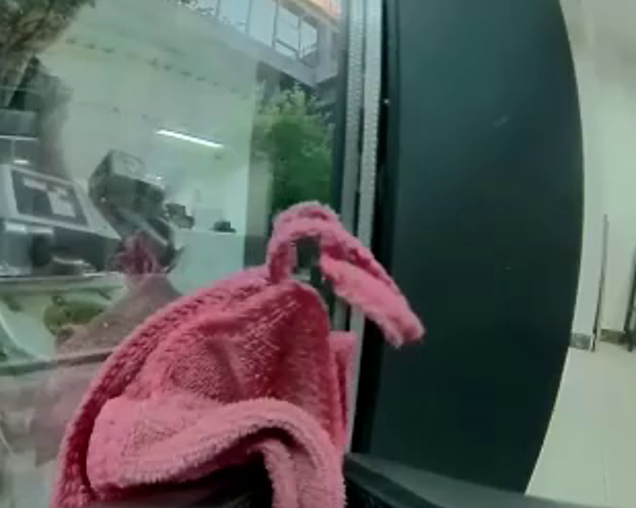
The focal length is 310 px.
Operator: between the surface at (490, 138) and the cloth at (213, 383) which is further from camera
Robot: The surface at (490, 138)
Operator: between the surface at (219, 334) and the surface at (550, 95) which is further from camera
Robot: The surface at (550, 95)
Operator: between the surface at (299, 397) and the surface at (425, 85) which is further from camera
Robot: The surface at (425, 85)
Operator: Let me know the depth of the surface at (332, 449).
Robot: 84 mm
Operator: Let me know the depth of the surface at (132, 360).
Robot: 84 mm
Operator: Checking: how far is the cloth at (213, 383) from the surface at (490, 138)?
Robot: 151 mm
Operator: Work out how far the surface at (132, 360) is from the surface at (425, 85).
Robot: 180 mm
